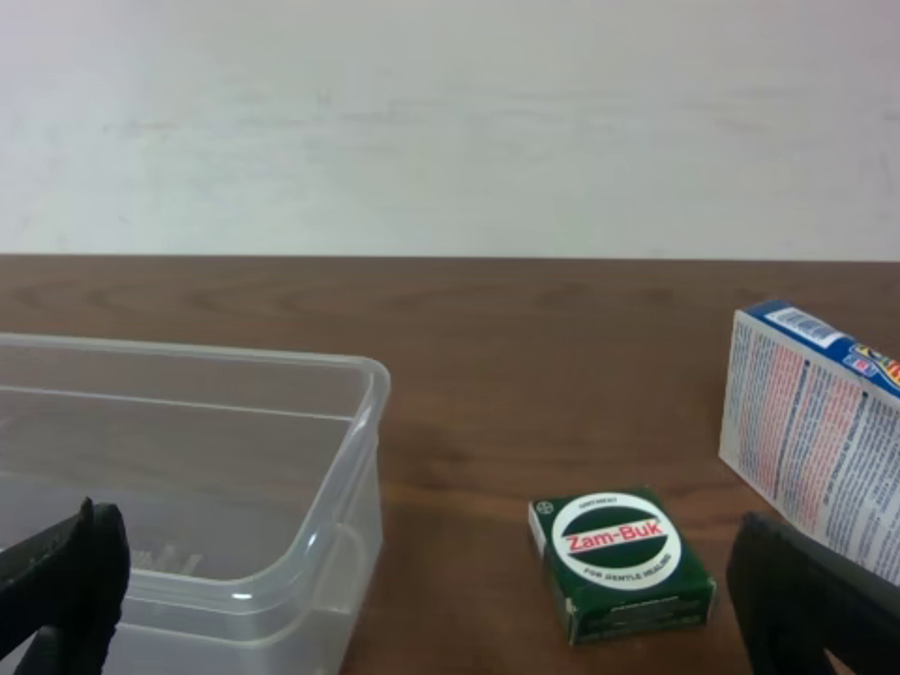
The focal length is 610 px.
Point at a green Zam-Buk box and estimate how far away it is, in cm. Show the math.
Pixel: (625, 555)
Edge pixels: (612, 492), (635, 634)
Apparent size = √((635 − 612)² + (634 − 492)²) = 144 px
True size ≈ 6.4 cm
Distance from the camera = focal length × true size ÷ apparent size = 610 × 6.4 ÷ 144 = 27.1 cm
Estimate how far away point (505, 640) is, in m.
0.261
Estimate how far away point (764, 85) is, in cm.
49.7
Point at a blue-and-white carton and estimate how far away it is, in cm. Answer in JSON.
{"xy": [884, 477], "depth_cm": 24.8}
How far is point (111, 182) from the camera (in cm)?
64.1
